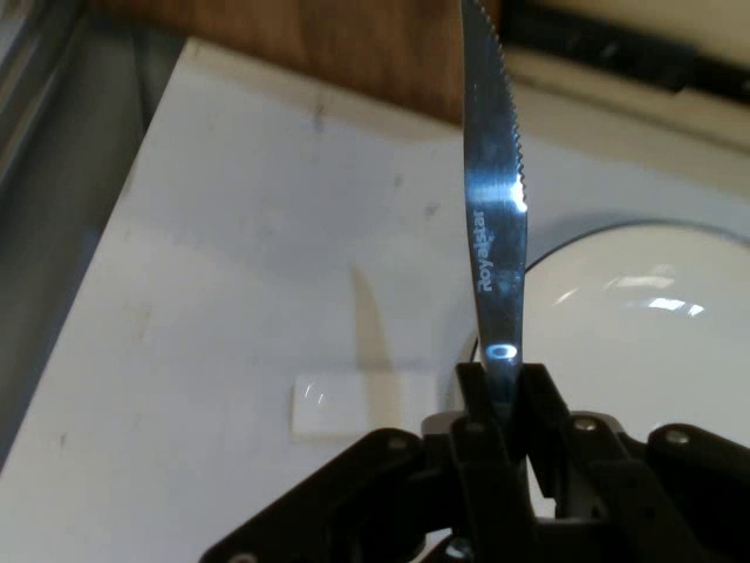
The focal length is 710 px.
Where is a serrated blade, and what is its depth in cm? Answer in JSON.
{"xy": [492, 199], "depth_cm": 17.0}
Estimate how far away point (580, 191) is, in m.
0.400
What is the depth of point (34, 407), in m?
0.384
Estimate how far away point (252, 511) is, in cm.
35.4
